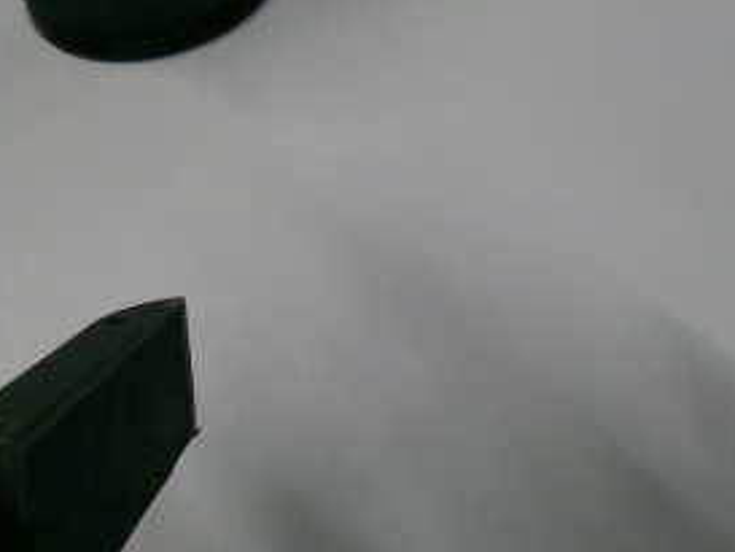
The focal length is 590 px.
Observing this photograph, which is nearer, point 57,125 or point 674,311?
point 674,311

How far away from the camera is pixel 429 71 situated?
17.2 cm

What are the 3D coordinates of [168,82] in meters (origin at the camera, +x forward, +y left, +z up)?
(0.179, 0.059, 0.058)

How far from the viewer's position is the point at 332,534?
111 millimetres

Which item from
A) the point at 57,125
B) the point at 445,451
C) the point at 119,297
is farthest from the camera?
the point at 57,125

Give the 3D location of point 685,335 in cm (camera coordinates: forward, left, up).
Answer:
(12.3, -7.0, -1.3)

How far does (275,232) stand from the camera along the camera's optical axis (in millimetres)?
148

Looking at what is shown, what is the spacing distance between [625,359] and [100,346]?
0.101m

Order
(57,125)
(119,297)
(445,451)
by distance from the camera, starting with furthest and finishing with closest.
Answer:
1. (57,125)
2. (119,297)
3. (445,451)

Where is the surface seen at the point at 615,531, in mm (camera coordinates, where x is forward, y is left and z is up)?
(106, -46, -48)

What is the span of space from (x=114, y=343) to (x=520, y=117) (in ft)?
0.413

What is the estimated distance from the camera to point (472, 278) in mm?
135

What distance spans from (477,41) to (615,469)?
0.128 meters

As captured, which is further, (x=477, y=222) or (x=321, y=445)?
(x=477, y=222)

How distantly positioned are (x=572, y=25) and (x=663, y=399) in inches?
4.73

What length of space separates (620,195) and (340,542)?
0.341ft

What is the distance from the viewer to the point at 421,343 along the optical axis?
12.9 cm

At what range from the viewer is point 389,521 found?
111mm

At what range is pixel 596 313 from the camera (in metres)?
0.128

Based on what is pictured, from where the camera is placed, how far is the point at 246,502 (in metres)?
0.116

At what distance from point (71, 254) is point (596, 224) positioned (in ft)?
0.426

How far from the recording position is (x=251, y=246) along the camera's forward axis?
14.6 cm

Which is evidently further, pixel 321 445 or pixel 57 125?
pixel 57 125
